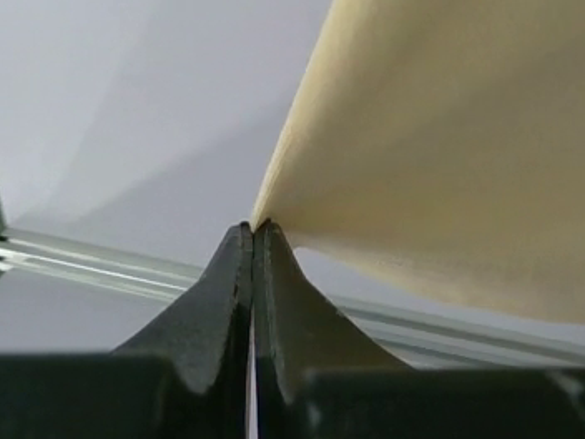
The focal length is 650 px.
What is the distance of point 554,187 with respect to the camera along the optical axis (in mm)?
172

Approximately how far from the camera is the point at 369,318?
59.1 cm

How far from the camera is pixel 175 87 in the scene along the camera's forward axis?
50.1 centimetres

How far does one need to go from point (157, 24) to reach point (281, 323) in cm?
42.0

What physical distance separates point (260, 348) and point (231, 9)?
1.312 feet

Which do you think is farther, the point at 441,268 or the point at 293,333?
the point at 441,268

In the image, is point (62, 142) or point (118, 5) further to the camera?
point (62, 142)

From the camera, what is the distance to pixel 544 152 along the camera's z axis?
17.2cm

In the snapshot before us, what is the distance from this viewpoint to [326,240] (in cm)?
16.4

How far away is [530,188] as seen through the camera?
172 mm

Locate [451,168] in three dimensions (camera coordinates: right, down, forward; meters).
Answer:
(0.041, -0.013, 0.170)

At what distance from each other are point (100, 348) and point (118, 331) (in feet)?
0.07

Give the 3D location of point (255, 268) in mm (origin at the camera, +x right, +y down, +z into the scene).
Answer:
(-7, 8, 116)

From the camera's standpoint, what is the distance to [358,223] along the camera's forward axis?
166 millimetres

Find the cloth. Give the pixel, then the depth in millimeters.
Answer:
(552, 54), 167 millimeters

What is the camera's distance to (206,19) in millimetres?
456

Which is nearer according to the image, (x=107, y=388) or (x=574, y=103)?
(x=107, y=388)

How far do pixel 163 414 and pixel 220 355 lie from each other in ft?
0.13
